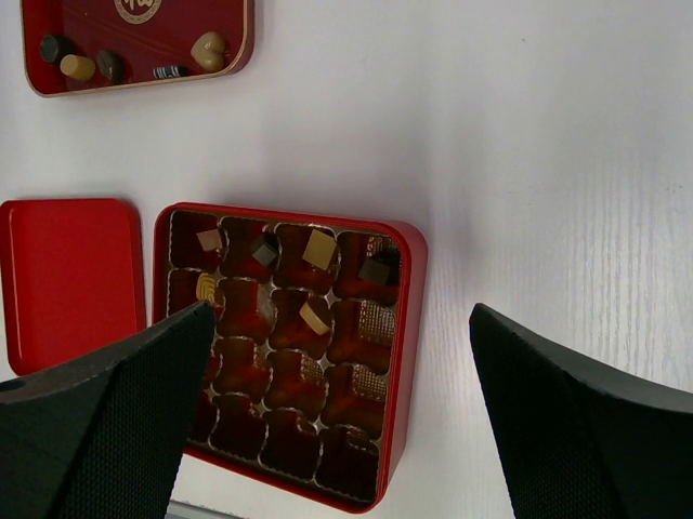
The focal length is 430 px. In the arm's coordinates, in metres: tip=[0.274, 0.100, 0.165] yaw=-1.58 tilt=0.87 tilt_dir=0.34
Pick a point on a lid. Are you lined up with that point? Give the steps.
Lid: pixel (70, 253)
Going straight down, the gripper lands at: (408, 280)
Gap right in the image ≈ -0.345 m
Gap up in the image ≈ 0.005 m
Image right, in the arm's axes = (cos(yaw), sin(yaw)) = (cos(-1.58), sin(-1.58)) = (-0.009, -1.000)
Image up, in the arm's axes = (-sin(yaw), cos(yaw)) = (1.000, -0.009)
Move = gap right × image right + gap up × image up = -0.345 × (-0.009, -1.000) + 0.005 × (1.000, -0.009) = (0.008, 0.345) m
Target = tip + move = (0.274, 0.100) + (0.008, 0.345) = (0.282, 0.445) m
Distance to move = √(0.008² + 0.345²) = 0.345 m
Lined up (within 0.02 m)? 0.345 ≥ 0.02, so no
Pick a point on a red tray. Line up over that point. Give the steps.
Red tray: pixel (155, 35)
Going straight down, the gripper lands at: (408, 280)
Gap right in the image ≈ -0.226 m
Gap up in the image ≈ 0.189 m
Image right, in the arm's axes = (cos(yaw), sin(yaw)) = (cos(-1.58), sin(-1.58)) = (-0.009, -1.000)
Image up, in the arm's axes = (-sin(yaw), cos(yaw)) = (1.000, -0.009)
Move = gap right × image right + gap up × image up = -0.226 × (-0.009, -1.000) + 0.189 × (1.000, -0.009) = (0.191, 0.224) m
Target = tip + move = (0.274, 0.100) + (0.191, 0.224) = (0.465, 0.324) m
Distance to move = √(0.191² + 0.224²) = 0.294 m
Already lined up (within 0.02 m)? 0.294 ≥ 0.02, so no
